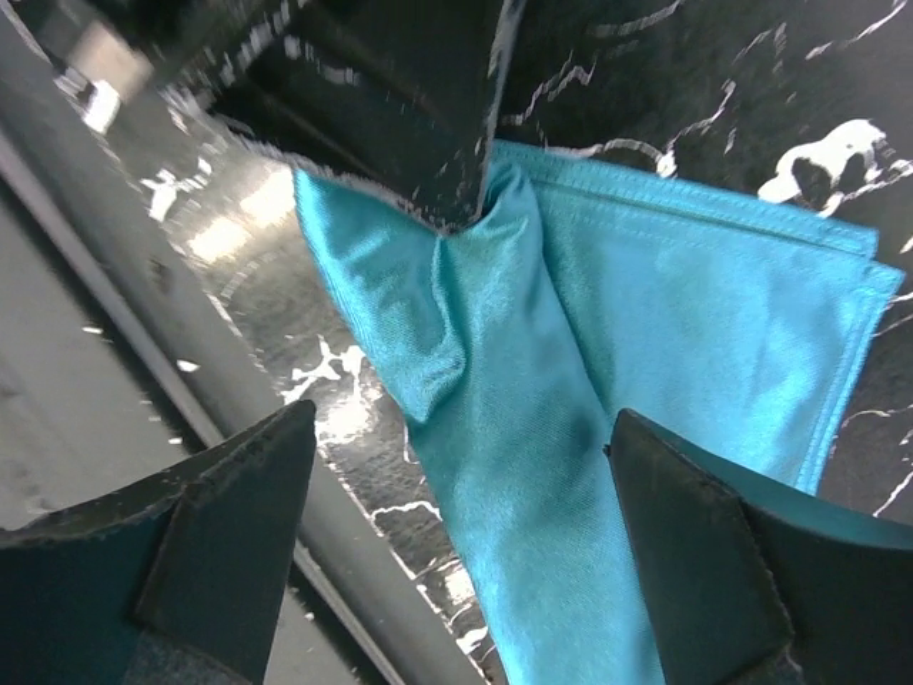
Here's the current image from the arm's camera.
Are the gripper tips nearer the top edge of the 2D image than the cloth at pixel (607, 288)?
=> No.
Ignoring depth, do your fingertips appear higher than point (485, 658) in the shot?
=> Yes.
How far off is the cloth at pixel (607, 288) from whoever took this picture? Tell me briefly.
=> Around 17.6 centimeters.
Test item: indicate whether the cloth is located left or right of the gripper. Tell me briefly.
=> It's right for the cloth.
